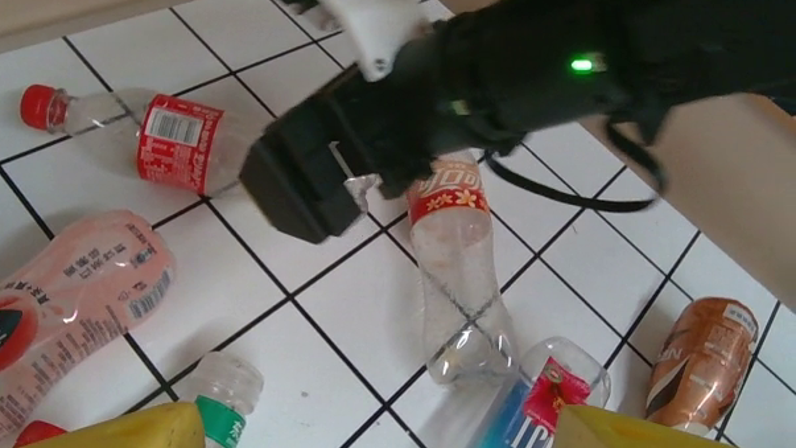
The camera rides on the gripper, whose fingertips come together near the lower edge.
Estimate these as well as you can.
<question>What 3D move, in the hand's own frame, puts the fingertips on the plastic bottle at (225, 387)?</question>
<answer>8.2 centimeters left, 12.7 centimeters down, 15.0 centimeters forward</answer>
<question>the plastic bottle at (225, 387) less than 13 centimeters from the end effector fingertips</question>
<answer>no</answer>
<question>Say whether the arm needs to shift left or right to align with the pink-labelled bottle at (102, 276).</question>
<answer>left</answer>
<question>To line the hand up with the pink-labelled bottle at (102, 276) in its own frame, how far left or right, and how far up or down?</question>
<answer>15.0 centimeters left, 7.2 centimeters down</answer>
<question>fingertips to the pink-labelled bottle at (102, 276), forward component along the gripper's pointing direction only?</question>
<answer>17.6 centimeters</answer>
